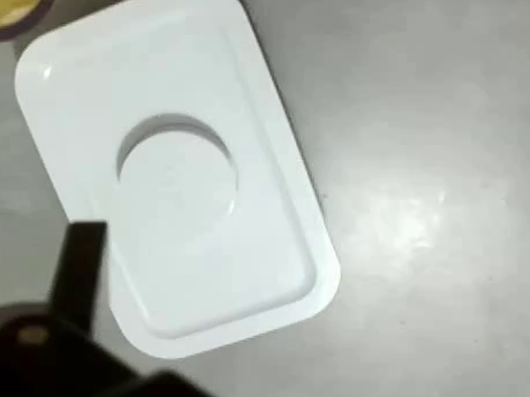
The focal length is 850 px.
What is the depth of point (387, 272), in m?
0.410
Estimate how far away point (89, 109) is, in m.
0.379
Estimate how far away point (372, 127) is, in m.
0.389
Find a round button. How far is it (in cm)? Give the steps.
Position in the image: (175, 182)
Endpoints: (176, 124), (176, 249)
Apparent size = 249 - 124 = 125 px
Actual size ~ 6.0 cm
Distance = focal length * actual size / apparent size = 850 * 6.0 / 125 = 40.8 cm
